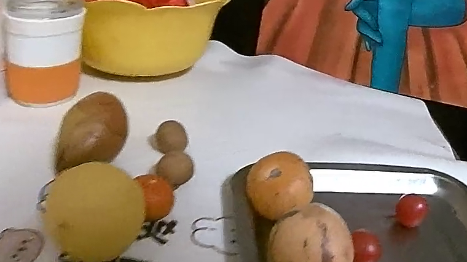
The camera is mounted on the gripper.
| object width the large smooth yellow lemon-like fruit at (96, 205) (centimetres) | 5.5 |
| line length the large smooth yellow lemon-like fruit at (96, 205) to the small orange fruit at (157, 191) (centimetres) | 6.6 |
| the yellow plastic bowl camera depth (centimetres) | 46.2 |
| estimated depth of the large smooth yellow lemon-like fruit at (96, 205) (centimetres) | 23.3 |
